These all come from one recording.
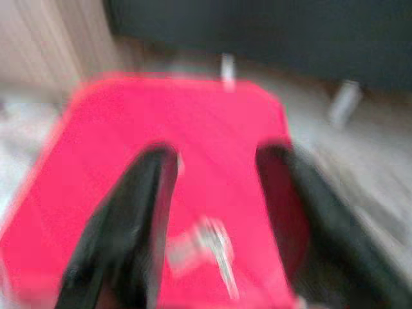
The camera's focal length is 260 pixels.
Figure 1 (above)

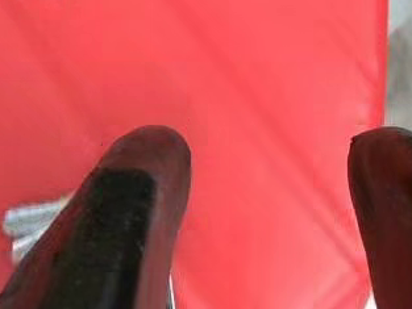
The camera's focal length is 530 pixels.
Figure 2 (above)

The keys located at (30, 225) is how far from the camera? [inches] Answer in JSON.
{"estimate_in": 5.6}
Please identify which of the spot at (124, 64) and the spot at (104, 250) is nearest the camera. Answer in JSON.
{"estimate": "spot at (104, 250)"}
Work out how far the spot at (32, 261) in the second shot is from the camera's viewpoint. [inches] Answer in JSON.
{"estimate_in": 2.4}
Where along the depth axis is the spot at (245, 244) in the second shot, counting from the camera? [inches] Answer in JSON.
{"estimate_in": 6.2}
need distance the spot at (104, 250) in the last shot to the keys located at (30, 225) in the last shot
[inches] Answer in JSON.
{"estimate_in": 3.5}
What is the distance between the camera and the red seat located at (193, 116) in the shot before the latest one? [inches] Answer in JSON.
{"estimate_in": 11.7}
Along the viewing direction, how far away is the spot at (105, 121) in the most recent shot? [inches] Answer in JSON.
{"estimate_in": 6.2}
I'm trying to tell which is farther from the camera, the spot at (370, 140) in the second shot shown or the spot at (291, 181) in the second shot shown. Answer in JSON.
{"estimate": "spot at (291, 181) in the second shot shown"}
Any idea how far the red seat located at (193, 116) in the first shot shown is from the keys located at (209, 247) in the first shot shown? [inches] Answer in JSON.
{"estimate_in": 6.0}
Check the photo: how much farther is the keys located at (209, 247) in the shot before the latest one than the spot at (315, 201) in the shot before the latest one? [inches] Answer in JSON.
{"estimate_in": 5.4}
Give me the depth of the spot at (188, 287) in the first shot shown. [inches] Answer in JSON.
{"estimate_in": 7.3}
